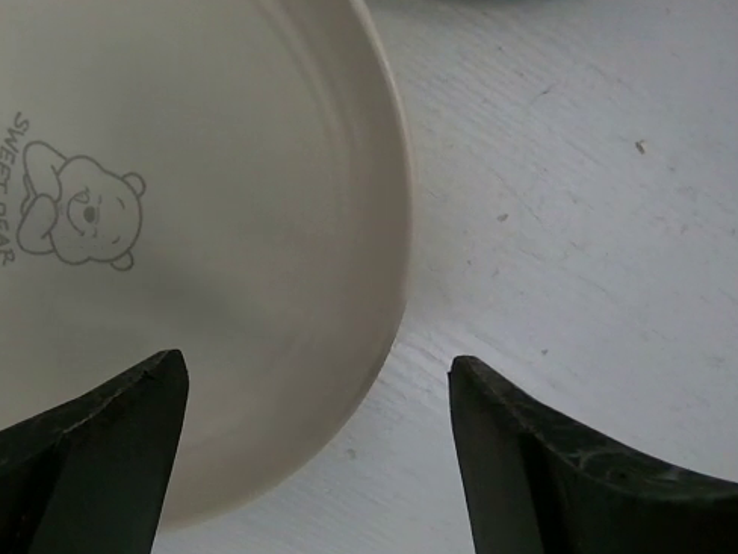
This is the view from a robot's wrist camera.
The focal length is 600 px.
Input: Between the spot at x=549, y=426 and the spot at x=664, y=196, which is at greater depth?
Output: That would be the spot at x=664, y=196.
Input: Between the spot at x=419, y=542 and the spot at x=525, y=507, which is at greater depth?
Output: That would be the spot at x=419, y=542.
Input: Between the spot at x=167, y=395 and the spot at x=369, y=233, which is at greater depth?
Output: That would be the spot at x=369, y=233.
